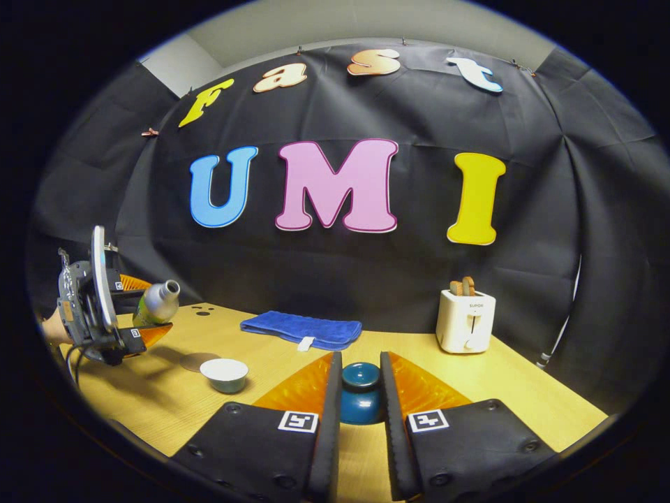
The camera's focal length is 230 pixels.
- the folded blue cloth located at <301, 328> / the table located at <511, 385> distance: 58.6 cm.
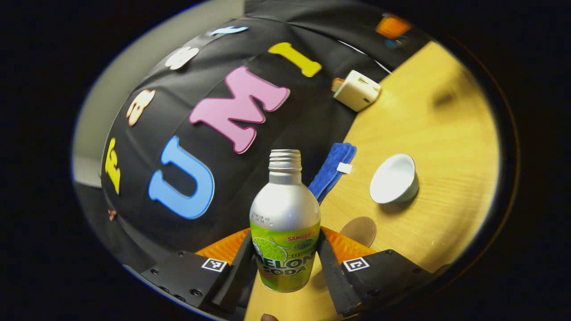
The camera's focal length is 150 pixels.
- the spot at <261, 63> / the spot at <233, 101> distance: 27.2 cm.
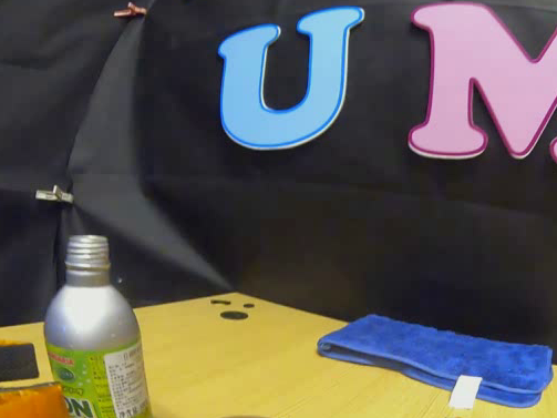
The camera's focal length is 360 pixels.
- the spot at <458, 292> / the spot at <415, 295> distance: 7.9 cm.
